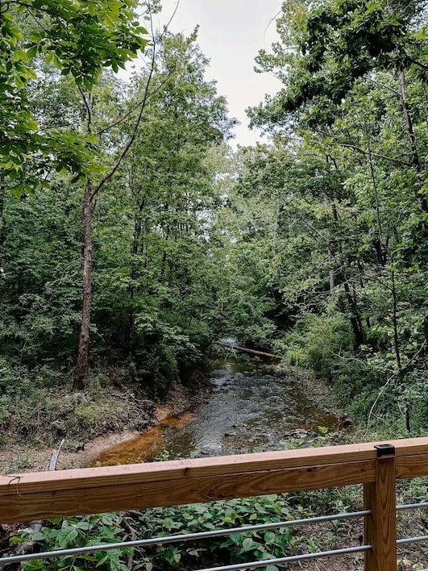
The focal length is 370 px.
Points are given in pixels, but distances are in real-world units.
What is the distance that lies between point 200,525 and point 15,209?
31.2ft

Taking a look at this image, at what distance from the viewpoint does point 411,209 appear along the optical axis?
17.3 ft

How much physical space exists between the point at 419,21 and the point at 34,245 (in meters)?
9.97

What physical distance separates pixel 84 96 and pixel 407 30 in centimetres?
666

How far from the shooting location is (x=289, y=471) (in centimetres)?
111

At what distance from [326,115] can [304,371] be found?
29.6ft

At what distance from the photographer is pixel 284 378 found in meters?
12.8

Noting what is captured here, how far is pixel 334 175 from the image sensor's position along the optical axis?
10.7 metres

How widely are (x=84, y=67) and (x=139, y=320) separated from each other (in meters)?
7.03

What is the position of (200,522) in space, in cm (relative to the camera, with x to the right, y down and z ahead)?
(-10, 166, 256)

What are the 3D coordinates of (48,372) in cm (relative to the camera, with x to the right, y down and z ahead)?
(-374, 196, 828)

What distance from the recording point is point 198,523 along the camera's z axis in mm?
2589

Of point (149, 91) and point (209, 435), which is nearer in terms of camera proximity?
point (209, 435)

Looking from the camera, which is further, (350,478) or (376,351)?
(376,351)

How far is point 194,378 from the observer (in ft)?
39.2

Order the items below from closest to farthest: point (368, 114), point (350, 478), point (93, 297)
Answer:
point (350, 478) → point (368, 114) → point (93, 297)

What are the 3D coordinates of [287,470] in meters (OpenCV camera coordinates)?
(0.22, 0.56, 1.11)

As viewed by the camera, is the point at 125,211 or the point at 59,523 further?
the point at 125,211

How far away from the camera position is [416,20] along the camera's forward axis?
770 centimetres

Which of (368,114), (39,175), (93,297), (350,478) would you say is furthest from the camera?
(93,297)

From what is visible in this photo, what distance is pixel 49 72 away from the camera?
12243 mm

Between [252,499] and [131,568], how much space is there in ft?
3.43

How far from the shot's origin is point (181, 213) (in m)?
10.8
